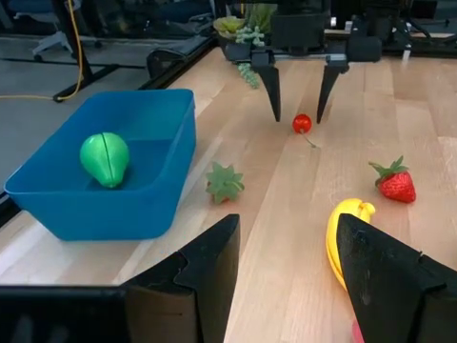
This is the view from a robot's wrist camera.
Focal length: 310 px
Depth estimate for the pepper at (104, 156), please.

31.7cm

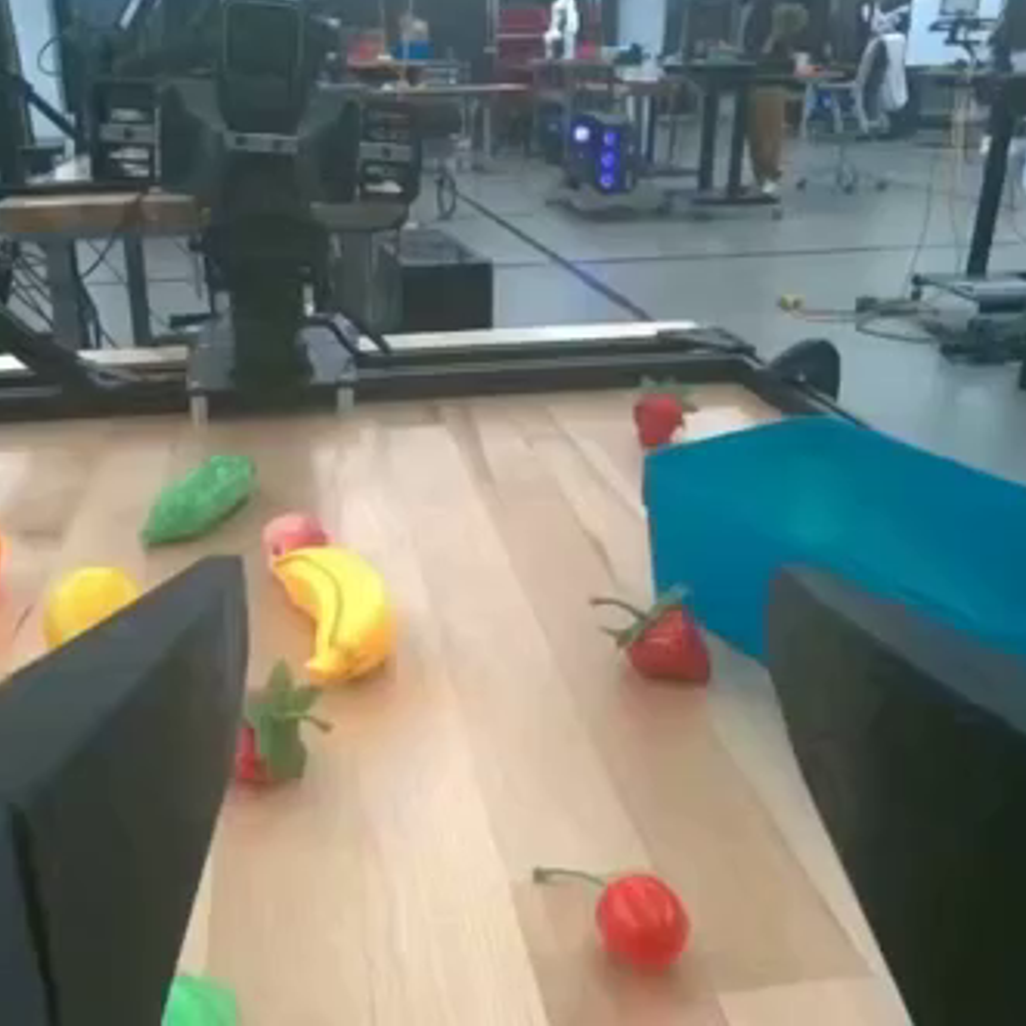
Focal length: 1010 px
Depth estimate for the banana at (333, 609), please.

43.4cm

